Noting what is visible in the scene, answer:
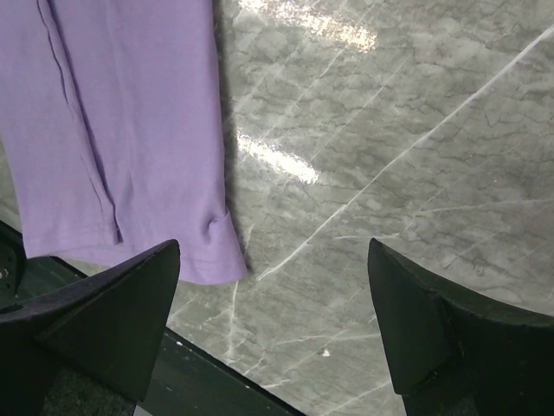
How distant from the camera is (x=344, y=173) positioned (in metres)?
0.234

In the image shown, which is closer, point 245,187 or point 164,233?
point 245,187

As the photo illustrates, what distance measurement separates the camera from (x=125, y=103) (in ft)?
0.918

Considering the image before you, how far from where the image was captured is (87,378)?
0.264 feet

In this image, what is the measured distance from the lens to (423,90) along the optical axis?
203 millimetres

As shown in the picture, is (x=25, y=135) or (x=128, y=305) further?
(x=25, y=135)

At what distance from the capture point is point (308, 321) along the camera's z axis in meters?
0.277

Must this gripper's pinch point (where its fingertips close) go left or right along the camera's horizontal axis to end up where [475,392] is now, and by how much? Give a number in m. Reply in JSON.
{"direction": "right", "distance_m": 0.043}

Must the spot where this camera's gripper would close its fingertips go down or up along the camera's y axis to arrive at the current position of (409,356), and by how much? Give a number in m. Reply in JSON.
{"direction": "down", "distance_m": 0.025}

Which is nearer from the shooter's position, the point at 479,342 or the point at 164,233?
the point at 479,342

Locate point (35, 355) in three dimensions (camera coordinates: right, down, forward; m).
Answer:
(-0.047, 0.028, 0.064)

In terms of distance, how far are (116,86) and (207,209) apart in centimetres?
12.9

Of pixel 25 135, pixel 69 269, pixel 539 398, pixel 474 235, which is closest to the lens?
pixel 539 398

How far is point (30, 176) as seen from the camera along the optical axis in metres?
0.344

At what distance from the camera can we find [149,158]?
0.286 meters

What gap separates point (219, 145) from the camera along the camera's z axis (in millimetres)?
256

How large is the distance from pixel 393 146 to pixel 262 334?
0.191 meters

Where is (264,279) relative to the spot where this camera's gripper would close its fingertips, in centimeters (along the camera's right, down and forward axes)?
(-1.1, 4.2, 13.1)

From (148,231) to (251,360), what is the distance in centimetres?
15.0

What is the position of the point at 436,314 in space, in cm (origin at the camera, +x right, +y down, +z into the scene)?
(3.6, 2.5, 8.0)

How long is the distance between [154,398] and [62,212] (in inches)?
8.68

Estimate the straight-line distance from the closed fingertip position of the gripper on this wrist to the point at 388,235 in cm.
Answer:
11.5

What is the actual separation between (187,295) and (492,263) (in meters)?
0.248

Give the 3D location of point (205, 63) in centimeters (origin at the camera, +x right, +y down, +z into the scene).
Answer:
(-5.6, -10.2, 24.3)

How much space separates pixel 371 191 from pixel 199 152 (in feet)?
0.436

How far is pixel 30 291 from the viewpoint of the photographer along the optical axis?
394mm

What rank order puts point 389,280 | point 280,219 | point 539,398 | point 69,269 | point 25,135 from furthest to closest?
point 69,269 > point 25,135 > point 280,219 > point 389,280 > point 539,398
